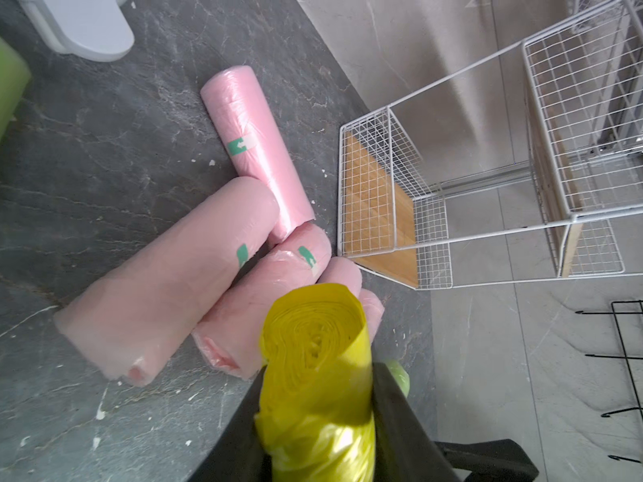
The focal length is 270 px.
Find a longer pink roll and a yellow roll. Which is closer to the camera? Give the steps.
Longer pink roll: pixel (226, 333), depth: about 17.1 cm
Yellow roll: pixel (315, 425), depth: about 6.7 cm
Comparison: 6.7 < 17.1
Closer to the camera: yellow roll
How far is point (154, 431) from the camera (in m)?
0.166
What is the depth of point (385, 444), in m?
0.067
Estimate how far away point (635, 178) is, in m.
0.573
